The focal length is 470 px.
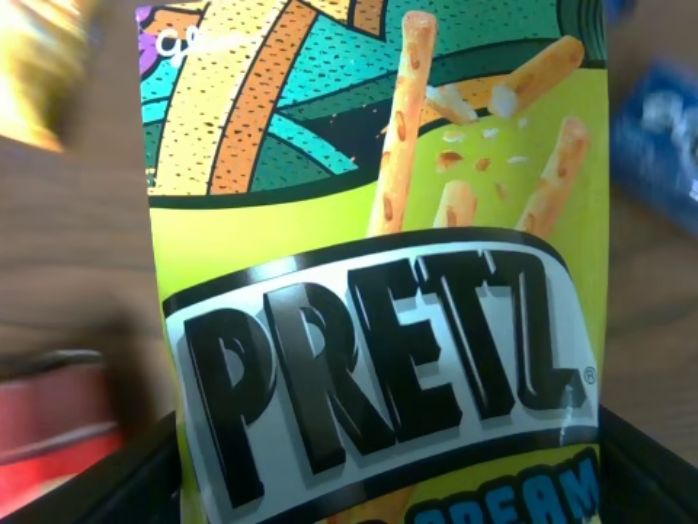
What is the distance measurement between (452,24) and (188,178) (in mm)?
50

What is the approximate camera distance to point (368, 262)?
0.071 m

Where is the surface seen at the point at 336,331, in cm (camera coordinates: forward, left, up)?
(6.9, 0.2, -1.0)

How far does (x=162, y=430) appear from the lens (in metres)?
0.081

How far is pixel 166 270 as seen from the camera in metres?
0.075

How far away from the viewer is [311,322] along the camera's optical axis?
6.9 cm

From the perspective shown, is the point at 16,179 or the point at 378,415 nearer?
the point at 378,415

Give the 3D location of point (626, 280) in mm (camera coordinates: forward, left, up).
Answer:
(165, -101, -7)

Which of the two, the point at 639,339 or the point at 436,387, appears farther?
the point at 639,339

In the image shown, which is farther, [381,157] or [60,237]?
[60,237]

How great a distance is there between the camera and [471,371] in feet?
0.221

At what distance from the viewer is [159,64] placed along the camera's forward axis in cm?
8.2

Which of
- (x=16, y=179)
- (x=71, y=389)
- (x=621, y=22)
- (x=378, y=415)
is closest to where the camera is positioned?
(x=378, y=415)

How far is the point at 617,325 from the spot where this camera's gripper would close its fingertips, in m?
0.113

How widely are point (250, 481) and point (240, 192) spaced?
0.042m

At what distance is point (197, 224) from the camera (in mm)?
76

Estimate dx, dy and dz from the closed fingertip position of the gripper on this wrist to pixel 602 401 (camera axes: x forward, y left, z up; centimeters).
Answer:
(6.5, -8.3, -1.5)

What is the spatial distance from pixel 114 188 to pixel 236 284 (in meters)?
0.155

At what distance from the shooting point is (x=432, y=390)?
0.067 m

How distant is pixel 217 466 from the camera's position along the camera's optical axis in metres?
0.068

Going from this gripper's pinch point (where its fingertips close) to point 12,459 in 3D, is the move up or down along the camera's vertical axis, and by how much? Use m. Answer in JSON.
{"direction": "down", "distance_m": 0.022}

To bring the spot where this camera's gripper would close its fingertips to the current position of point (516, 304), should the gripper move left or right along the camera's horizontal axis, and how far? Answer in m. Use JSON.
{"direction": "right", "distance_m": 0.019}

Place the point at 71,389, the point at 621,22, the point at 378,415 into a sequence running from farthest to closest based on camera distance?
the point at 621,22 > the point at 71,389 > the point at 378,415

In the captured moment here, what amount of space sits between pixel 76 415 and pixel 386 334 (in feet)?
0.420

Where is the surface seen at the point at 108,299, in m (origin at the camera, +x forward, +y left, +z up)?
(0.193, 0.095, -0.015)

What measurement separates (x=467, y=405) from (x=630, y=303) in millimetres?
129
